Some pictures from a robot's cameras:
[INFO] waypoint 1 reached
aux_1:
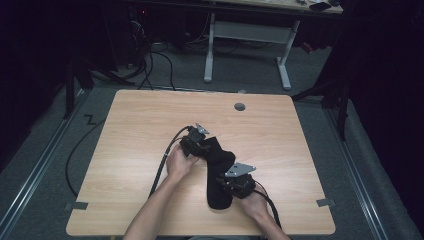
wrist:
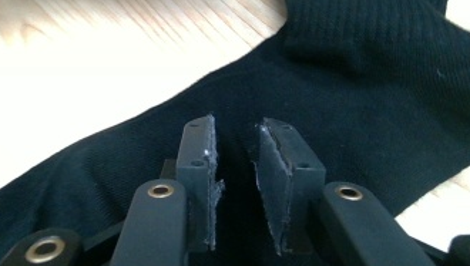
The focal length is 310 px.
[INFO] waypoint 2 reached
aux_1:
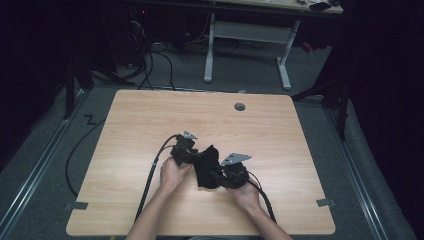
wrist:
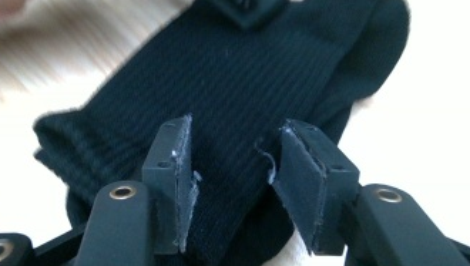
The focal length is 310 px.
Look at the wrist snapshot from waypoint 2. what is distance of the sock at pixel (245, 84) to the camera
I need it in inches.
4.8
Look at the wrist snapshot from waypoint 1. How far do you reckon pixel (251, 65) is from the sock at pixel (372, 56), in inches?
2.0
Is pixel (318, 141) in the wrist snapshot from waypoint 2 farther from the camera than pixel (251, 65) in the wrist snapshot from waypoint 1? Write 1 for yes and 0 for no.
0
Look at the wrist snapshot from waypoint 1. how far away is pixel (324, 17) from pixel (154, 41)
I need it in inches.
3.2
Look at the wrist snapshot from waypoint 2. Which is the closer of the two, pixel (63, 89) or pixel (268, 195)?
pixel (268, 195)
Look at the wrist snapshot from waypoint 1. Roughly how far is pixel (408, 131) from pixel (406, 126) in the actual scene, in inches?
0.1
